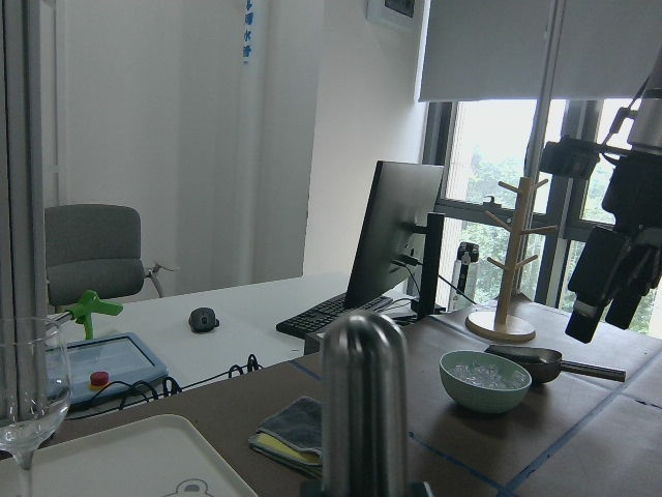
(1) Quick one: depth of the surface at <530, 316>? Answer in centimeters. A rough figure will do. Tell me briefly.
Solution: From the lens, the surface at <530, 316> is about 119 centimeters away.
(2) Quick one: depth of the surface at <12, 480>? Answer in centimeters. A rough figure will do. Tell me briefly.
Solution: From the lens, the surface at <12, 480> is about 48 centimeters away.
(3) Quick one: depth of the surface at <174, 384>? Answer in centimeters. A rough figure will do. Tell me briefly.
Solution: From the lens, the surface at <174, 384> is about 74 centimeters away.
